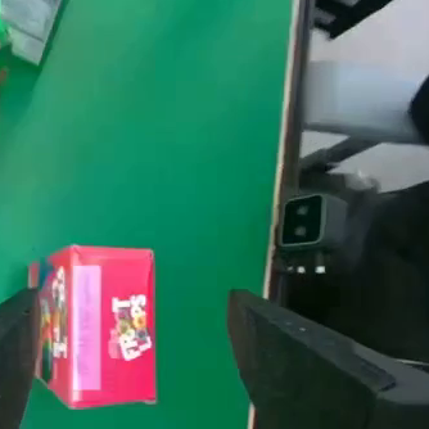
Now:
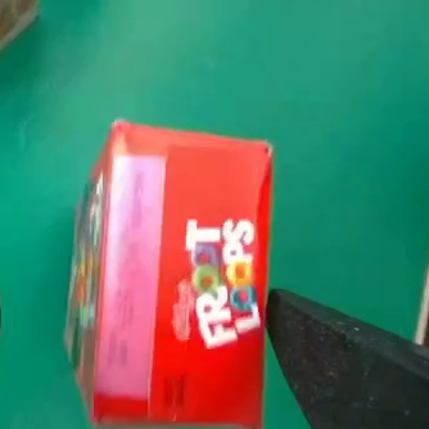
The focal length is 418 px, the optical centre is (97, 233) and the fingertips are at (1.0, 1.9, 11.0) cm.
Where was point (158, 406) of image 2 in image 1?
[105, 393]
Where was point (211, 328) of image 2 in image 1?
[127, 351]
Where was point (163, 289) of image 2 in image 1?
[103, 334]
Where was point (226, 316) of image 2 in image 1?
[135, 344]
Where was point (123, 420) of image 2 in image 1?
[88, 403]
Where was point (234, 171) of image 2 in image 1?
[134, 269]
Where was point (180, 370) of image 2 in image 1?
[114, 374]
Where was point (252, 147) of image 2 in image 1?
[143, 254]
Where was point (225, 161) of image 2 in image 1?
[130, 265]
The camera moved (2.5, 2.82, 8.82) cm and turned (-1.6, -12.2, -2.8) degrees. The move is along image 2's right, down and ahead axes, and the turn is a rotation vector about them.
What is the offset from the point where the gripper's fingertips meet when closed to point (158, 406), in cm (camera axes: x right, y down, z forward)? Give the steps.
Same point in image 1: (105, 393)
Lens distortion: small
With the camera's turn undone = (105, 393) rotated by (1.6, 12.2, 2.8) degrees = (187, 386)
Parallax in x = 187 - 158 = 29 px
Pixels from centre = 187 - 97 = 90 px
Depth = (focal length · move right - pixels from centre · move ahead) / parallax = (418 · 2.5 - 90 · 8.82) / 29 = (1045 - 793.8) / 29 = 251.2 / 29 = 8.7 cm
Right of the camera = (x - centre x) · depth / focal length = (158 - 97) · 8.7 / 418 = 1.3 cm
Down from the camera = (y - centre y) · depth / focal length = (406 - 233) · 8.7 / 418 = 3.6 cm
From the fingertips = (right, down, depth) - fingertips = (1.3, 3.6, 8.7) - (1.0, 1.9, 11.0) = (0.3, 1.7, -2.3) cm
Would the fingertips close on that exact spot? maybe
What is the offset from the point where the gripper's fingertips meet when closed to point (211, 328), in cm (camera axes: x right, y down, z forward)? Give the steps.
Same point in image 1: (127, 351)
Lens distortion: small
With the camera's turn undone = (127, 351) rotated by (1.6, 12.2, 2.8) degrees = (213, 346)
Parallax in y = 346 - 328 = 18 px
Pixels from centre = 346 - 233 = 113 px
Depth = (focal length · move down - pixels from centre · move ahead) / parallax = (418 · 2.82 - 113 · 8.82) / 18 = (1178.76 - 996.66) / 18 = 182.1 / 18 = 10.1 cm
Right of the camera = (x - centre x) · depth / focal length = (211 - 97) · 10.1 / 418 = 2.8 cm
Down from the camera = (y - centre y) · depth / focal length = (328 - 233) · 10.1 / 418 = 2.3 cm
From the fingertips = (right, down, depth) - fingertips = (2.8, 2.3, 10.1) - (1.0, 1.9, 11.0) = (1.8, 0.4, -0.9) cm
Would the fingertips close on that exact spot? yes
